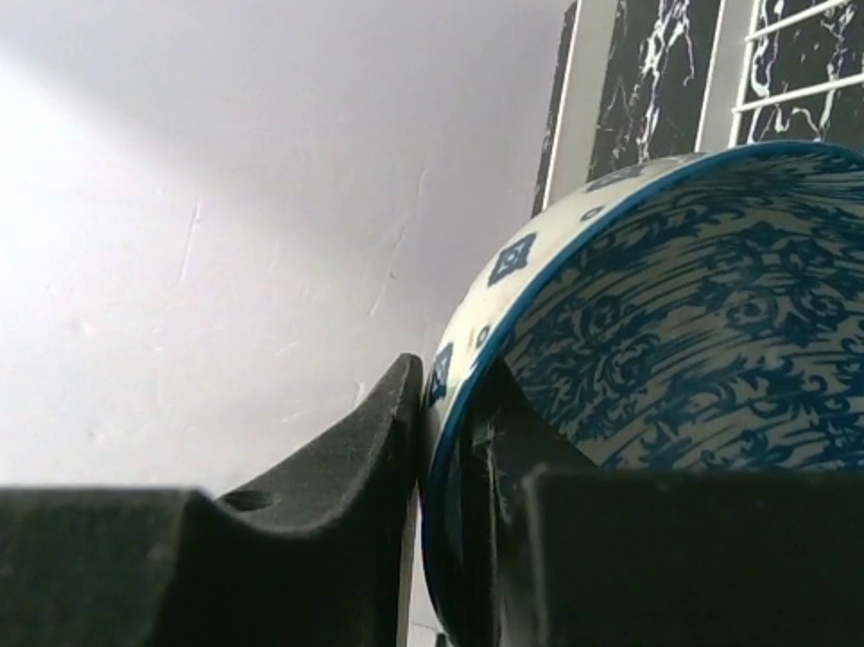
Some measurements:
- What's the forward offset of the blue bowl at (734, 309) from the fingertips along the tool axis? A rough figure will do.
- 2 cm.
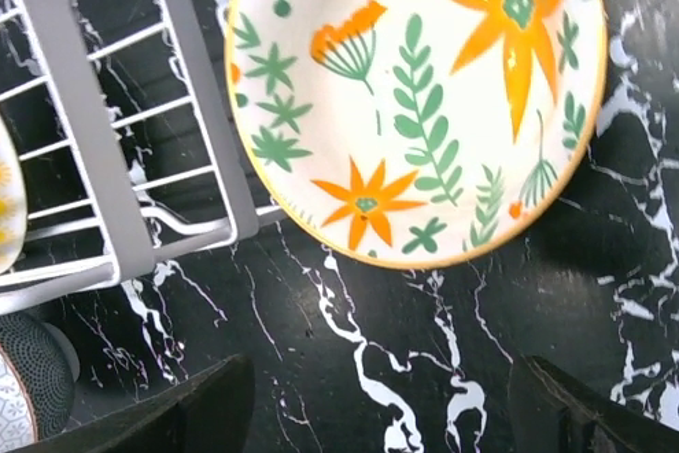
- What's the forward offset of the orange-floral bowl at (414, 107) from the fingertips along the tool axis? A rough figure will do.
- 11 cm.
